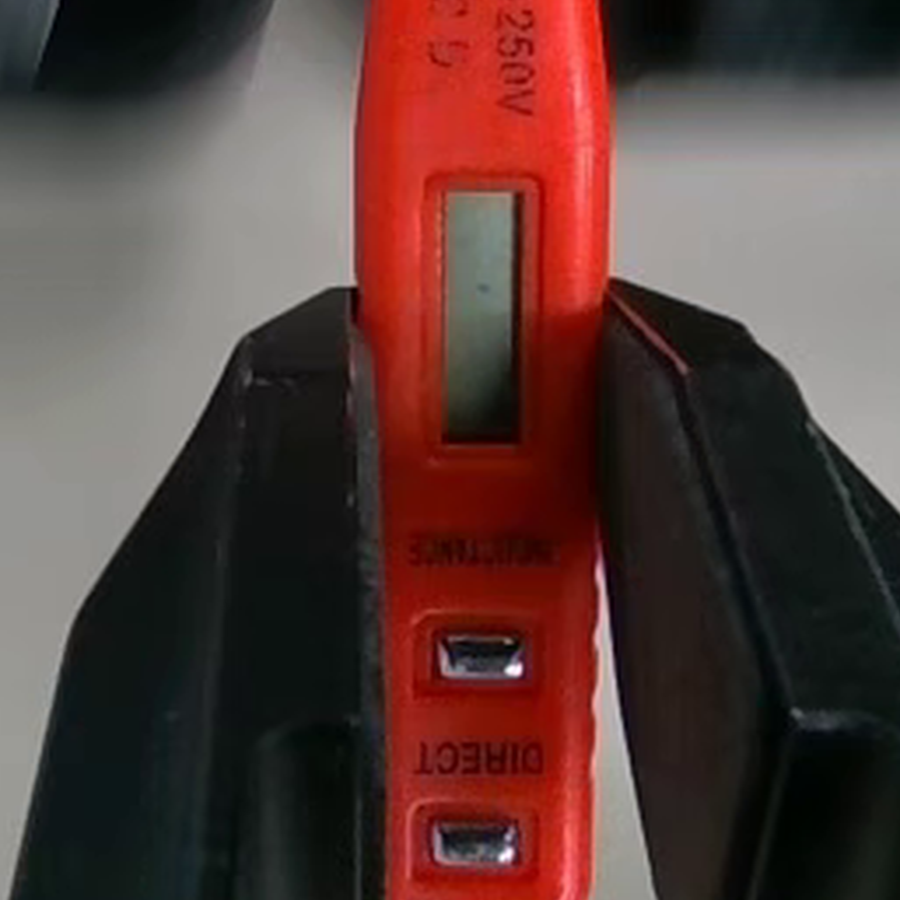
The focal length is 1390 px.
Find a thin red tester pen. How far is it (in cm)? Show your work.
Position in the image: (485, 127)
Endpoints: (358, 173), (607, 173)
Size in the image = 607 − 358 = 249 px
Real size ≈ 1.7 cm
Distance from the camera = focal length × real size / size in the image = 1390 × 1.7 / 249 = 9.5 cm
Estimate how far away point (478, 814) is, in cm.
9.8
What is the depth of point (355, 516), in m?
0.070
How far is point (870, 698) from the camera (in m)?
0.060
